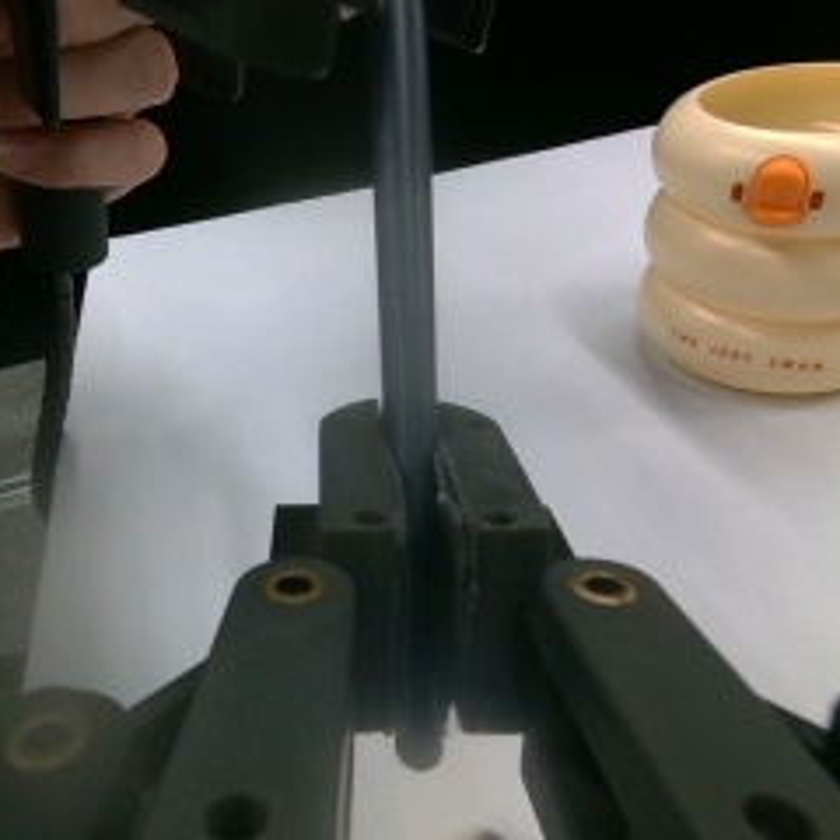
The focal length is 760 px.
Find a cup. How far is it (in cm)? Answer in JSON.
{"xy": [824, 155], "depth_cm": 22.8}
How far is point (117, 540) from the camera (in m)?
0.280
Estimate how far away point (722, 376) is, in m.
0.284
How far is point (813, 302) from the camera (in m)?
0.254
